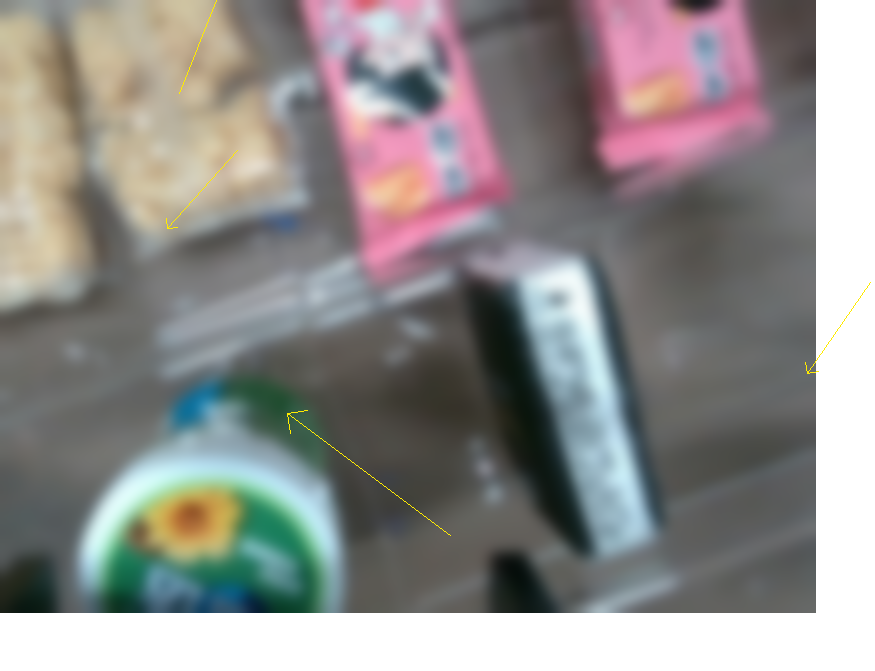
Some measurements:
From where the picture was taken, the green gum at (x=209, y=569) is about 15cm away.
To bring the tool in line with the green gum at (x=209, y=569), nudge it left.
